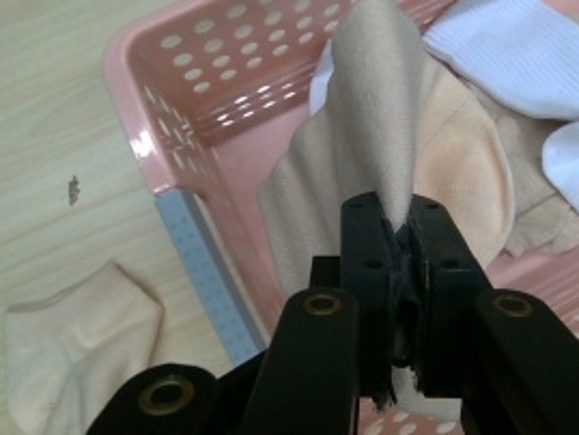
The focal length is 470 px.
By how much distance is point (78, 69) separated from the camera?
0.278 m

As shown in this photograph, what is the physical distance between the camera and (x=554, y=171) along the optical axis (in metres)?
0.225

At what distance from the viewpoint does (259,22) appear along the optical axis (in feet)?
0.705

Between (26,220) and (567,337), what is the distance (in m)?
0.278

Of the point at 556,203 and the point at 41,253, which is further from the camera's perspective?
the point at 41,253

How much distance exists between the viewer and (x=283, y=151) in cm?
26.3

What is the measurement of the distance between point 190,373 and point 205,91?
0.208 meters

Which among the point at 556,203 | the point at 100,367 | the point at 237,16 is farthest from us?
the point at 100,367

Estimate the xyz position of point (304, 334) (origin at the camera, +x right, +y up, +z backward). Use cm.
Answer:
(0.2, -1.7, -6.7)

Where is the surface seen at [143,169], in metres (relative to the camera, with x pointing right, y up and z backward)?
(-0.054, 0.018, -0.184)

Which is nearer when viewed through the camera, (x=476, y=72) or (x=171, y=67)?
(x=171, y=67)

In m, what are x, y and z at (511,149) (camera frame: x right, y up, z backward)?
(0.118, 0.036, -0.235)

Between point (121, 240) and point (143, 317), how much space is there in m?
0.044

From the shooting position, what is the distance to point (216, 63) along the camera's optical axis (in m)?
0.233

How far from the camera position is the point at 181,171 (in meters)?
0.195

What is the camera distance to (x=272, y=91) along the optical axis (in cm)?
26.4

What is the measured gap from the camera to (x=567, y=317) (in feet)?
0.756

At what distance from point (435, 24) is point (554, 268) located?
0.151m

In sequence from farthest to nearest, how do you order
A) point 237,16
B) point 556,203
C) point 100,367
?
point 100,367 → point 556,203 → point 237,16

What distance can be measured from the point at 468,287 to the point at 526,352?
0.018m

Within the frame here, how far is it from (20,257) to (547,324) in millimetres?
275

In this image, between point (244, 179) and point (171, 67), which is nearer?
point (171, 67)

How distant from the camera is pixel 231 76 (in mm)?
250
